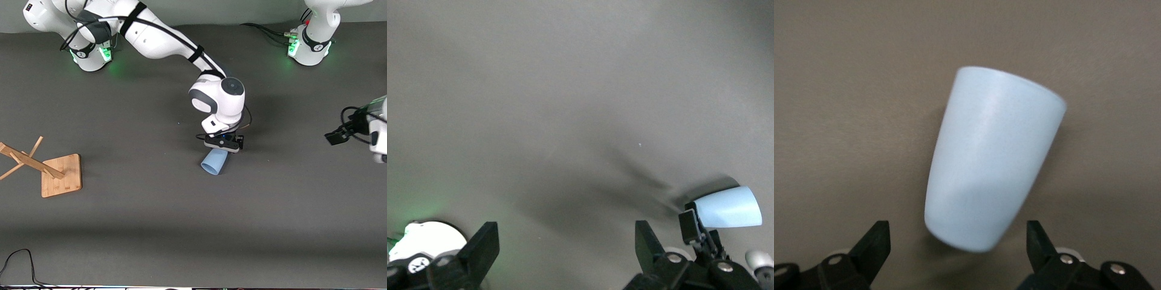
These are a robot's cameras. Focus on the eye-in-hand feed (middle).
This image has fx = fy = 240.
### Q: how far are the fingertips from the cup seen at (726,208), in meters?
0.414

